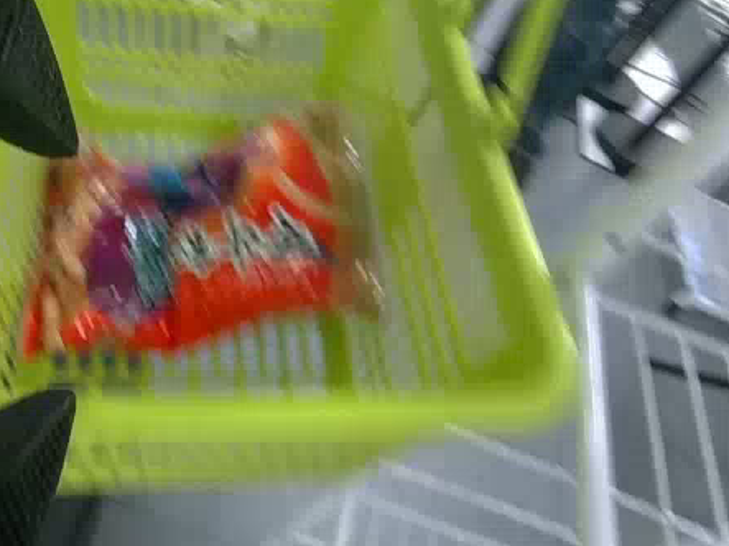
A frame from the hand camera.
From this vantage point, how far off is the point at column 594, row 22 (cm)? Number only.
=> 183.3
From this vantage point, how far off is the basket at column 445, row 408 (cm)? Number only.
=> 22.1
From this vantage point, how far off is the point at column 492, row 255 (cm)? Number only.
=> 27.1
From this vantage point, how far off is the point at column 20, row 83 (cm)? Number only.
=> 13.5
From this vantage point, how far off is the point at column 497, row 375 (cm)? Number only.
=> 26.5
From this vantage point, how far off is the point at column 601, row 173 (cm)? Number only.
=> 226.4
